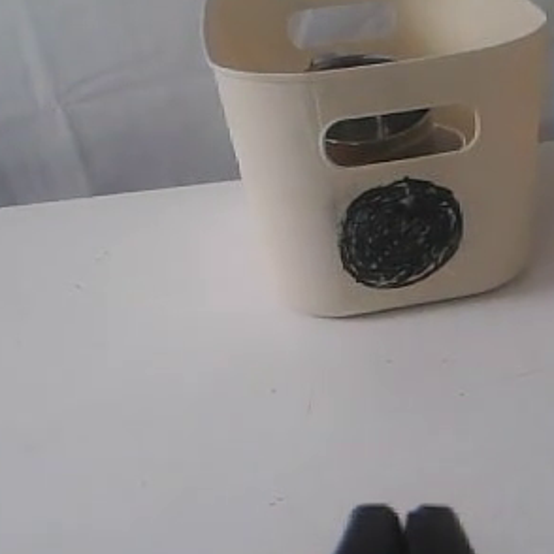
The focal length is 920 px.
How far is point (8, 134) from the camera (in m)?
0.76
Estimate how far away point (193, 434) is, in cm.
44.8
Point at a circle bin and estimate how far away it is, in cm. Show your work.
Position in the image: (391, 225)
Opposite edges: (238, 156), (540, 111)
Span in the image = sqrt((540 - 238)^2 + (156 - 111)^2) = 305 px
Actual span: about 15.8 cm
Depth = focal length * actual span / span in the image = 920 * 15.8 / 305 = 47.7 cm
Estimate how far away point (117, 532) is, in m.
0.39
